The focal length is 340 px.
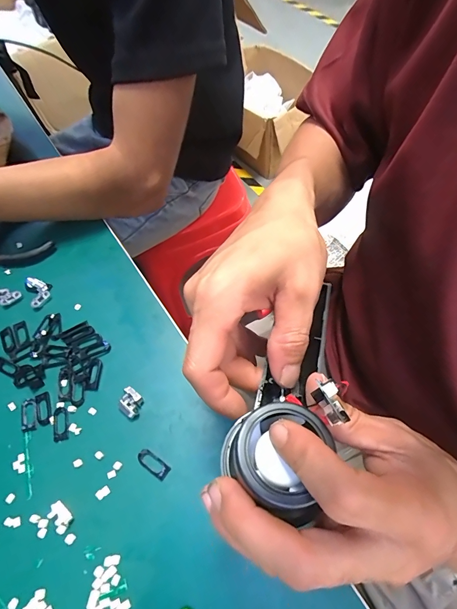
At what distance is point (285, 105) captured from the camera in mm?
1407

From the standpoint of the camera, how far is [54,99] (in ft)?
2.468

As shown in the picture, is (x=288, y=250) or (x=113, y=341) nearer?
(x=288, y=250)

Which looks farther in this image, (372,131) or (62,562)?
(372,131)

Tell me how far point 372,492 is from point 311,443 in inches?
1.20

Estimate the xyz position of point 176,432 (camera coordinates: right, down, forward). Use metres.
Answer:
(-0.044, 0.108, 0.283)

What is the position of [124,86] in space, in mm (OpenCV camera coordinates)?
(-102, -215, 342)

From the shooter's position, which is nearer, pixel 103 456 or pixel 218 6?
pixel 103 456

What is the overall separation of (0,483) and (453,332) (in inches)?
14.29

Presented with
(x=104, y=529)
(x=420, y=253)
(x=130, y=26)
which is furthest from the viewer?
(x=130, y=26)

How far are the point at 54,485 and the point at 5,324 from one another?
0.167m

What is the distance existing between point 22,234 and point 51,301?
108 mm

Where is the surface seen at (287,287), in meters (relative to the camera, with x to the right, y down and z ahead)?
(0.034, -0.010, 0.194)

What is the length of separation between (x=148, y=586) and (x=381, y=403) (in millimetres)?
257

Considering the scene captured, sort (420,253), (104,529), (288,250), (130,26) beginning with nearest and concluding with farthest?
1. (288,250)
2. (420,253)
3. (104,529)
4. (130,26)

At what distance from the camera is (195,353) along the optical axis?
0.185 meters

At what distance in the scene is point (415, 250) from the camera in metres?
0.231

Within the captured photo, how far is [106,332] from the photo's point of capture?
0.329 metres

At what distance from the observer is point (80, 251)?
38.4 cm

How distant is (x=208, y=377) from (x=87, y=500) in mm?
166

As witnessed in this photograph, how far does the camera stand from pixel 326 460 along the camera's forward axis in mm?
141

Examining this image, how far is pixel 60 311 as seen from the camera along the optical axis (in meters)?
0.345

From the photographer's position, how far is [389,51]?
229mm
